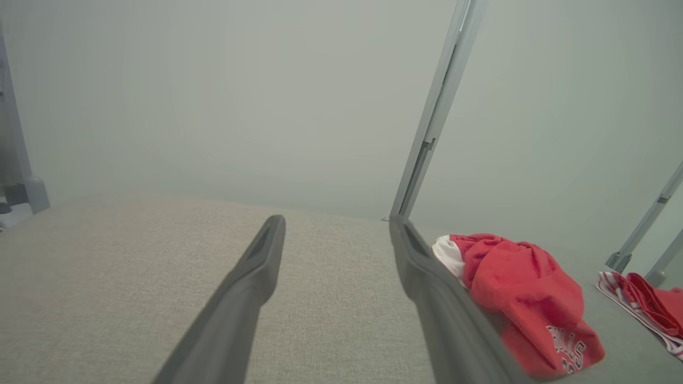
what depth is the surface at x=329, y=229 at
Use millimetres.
I'd say 416 mm.

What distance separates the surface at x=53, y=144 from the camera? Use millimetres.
I'd estimate 603 mm.

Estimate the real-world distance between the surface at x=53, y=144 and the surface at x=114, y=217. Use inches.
~19.6 in

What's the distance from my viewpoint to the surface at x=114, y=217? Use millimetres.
I'd say 340 mm.

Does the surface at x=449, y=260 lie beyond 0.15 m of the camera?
yes

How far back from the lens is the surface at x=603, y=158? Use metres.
I'd say 0.817 m.

